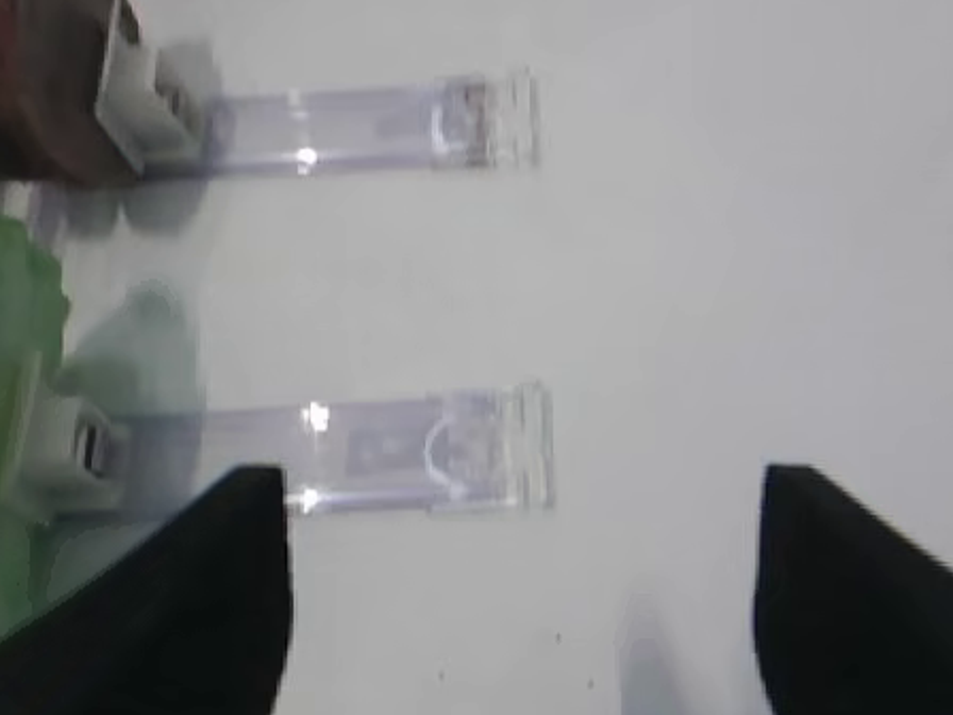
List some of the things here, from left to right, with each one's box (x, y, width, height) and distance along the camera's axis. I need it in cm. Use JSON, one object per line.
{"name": "clear plastic strip", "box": [115, 383, 440, 138], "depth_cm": 31.5}
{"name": "clear plastic strip", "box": [147, 70, 391, 109], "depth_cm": 37.2}

